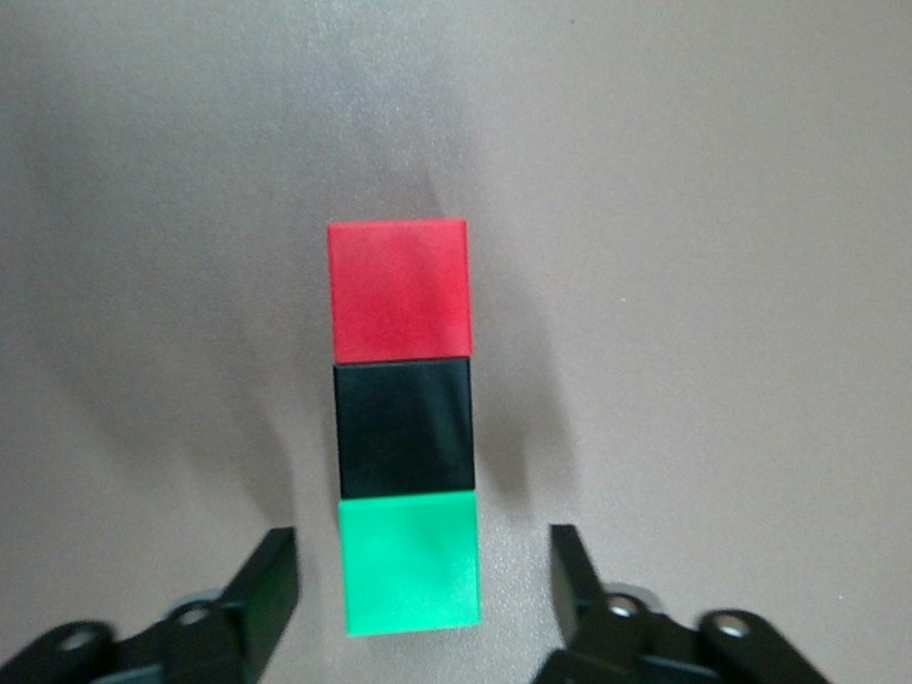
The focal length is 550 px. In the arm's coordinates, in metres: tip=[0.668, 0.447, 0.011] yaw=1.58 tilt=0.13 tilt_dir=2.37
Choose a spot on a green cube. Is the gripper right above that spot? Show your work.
Green cube: at (409, 547)
Spot straight below the gripper: (423, 544)
Error right in the image ~ -0.005 m
Error up in the image ~ 0.010 m
Image right, in the arm's axes = (cos(yaw), sin(yaw)) = (cos(1.58), sin(1.58)) = (-0.009, 1.000)
Image up, in the arm's axes = (-sin(yaw), cos(yaw)) = (-1.000, -0.009)
Move = error right * image right + error up * image up = -0.005 * (-0.009, 1.000) + 0.010 * (-1.000, -0.009) = (-0.010, -0.005) m
Target = tip + move = (0.668, 0.447) + (-0.010, -0.005) = (0.658, 0.442) m
Distance to move = sqrt((-0.010)**2 + (-0.005)**2) = 0.011 m
Lined up (within 0.02 m)? 0.011 < 0.02, so yes
